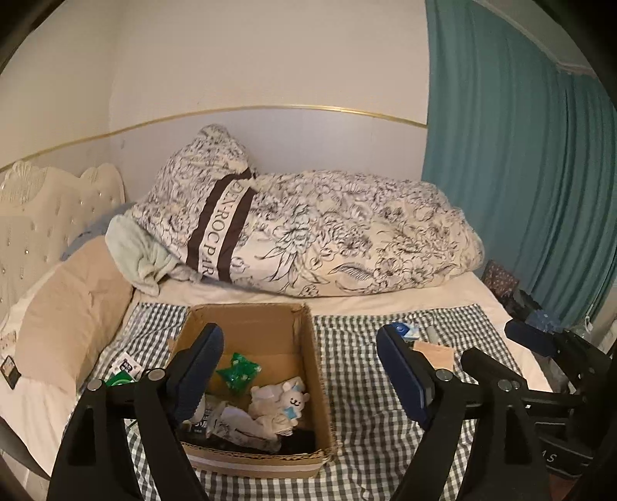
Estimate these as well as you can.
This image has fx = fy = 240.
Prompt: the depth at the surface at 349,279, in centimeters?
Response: 64.8 centimeters

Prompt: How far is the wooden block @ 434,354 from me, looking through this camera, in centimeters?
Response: 43.7 centimeters

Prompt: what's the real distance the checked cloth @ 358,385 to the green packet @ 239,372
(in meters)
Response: 0.245 meters

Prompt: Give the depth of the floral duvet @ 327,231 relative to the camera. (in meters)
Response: 0.670 meters

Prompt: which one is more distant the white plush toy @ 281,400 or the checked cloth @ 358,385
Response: the checked cloth

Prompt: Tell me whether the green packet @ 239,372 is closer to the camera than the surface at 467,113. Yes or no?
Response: yes

